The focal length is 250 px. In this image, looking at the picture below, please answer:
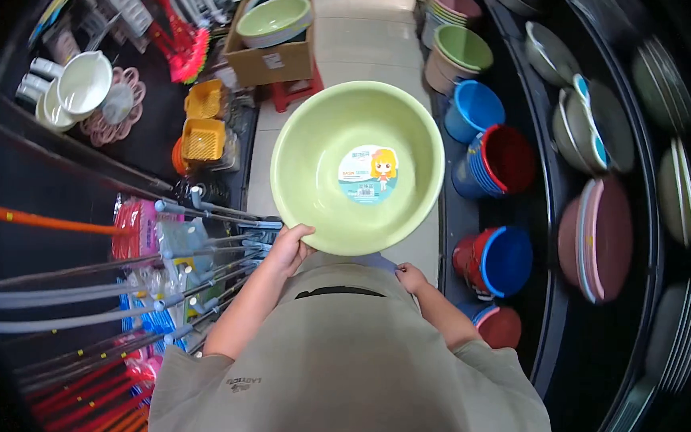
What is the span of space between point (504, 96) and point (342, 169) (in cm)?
131.4

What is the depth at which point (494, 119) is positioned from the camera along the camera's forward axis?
1190mm

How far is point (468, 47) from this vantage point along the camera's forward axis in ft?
3.85

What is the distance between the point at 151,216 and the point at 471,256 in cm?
135.3

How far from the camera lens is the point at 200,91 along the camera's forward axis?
3.378 feet

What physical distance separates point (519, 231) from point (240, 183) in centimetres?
154.4

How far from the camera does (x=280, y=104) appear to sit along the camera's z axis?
1464 mm

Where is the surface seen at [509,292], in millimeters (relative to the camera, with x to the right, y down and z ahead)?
(788, 376, 956)

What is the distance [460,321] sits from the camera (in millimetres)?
389

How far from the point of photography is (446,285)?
4.365 feet

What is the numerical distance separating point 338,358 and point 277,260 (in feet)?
0.77

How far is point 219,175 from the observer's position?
1212 mm

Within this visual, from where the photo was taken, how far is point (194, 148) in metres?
1.13

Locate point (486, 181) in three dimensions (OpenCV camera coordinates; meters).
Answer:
(0.659, -0.159, 1.012)

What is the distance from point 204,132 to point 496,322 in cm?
182.5

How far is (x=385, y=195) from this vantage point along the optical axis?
0.53 meters

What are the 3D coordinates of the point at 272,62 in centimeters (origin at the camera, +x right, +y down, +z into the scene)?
(-34.5, -71.8, 96.0)

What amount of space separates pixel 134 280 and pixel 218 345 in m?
0.75
